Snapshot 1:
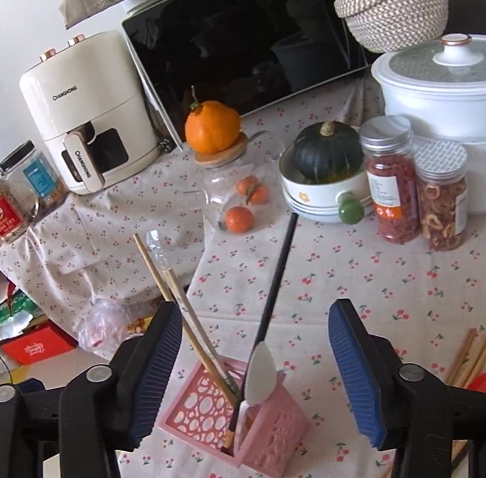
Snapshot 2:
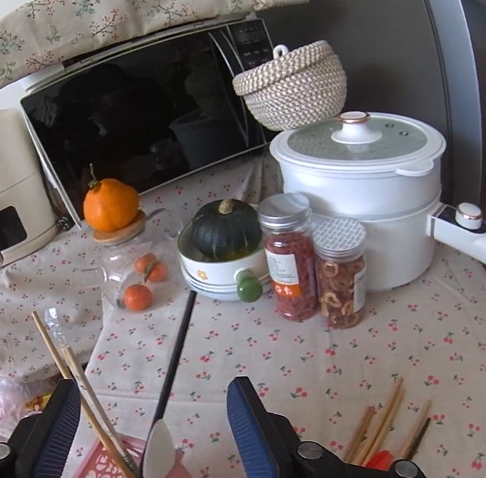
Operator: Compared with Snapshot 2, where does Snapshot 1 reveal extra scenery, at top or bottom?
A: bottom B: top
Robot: A
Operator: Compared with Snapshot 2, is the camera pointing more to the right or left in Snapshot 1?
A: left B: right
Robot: A
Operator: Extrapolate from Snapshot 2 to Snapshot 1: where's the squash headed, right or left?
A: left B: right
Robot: B
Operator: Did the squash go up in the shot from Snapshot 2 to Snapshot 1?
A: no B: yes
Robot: B
